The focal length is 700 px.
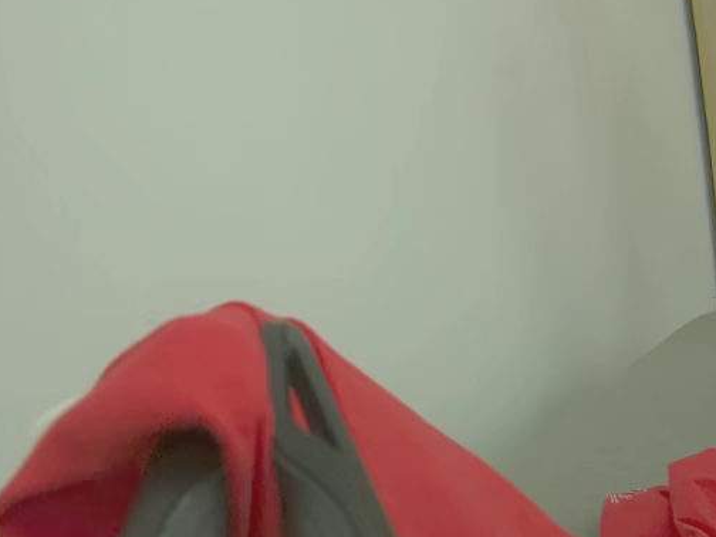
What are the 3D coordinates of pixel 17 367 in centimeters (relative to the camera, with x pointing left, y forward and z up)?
(24.8, 47.6, -7.2)

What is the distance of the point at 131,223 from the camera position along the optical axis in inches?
21.45

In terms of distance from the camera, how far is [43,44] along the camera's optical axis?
499mm

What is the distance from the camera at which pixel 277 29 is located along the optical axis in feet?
2.155

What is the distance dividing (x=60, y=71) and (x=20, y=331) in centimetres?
20.0

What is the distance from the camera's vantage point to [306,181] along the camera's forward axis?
67.3cm

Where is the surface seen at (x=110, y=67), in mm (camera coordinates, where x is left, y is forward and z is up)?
(197, 536, 161)

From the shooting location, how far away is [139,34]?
1.822ft

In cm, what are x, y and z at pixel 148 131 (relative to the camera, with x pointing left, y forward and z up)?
(17.2, 55.8, 11.4)

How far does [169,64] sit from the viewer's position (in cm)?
57.4

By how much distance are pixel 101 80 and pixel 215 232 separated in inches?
6.18

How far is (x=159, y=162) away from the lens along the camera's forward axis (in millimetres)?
565

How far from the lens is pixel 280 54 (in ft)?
2.161

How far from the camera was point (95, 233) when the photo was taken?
1.715 feet
